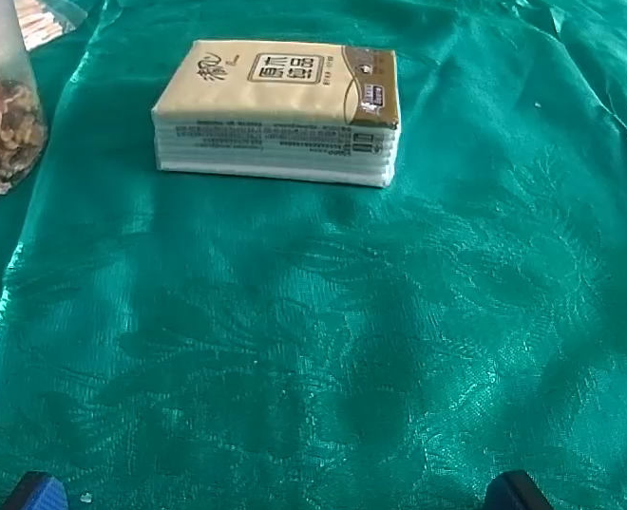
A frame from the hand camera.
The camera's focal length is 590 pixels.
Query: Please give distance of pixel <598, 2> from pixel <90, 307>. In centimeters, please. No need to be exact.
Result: 36
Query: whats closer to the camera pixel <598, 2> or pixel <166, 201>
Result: pixel <166, 201>
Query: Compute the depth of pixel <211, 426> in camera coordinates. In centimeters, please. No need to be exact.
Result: 13
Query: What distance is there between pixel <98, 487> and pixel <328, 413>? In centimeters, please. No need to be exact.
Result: 5
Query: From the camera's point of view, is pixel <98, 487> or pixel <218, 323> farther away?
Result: pixel <218, 323>
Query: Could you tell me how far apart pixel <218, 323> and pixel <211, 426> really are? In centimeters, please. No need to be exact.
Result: 3
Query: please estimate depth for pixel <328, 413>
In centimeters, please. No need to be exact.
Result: 13
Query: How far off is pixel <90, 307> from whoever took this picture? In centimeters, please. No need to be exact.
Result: 15
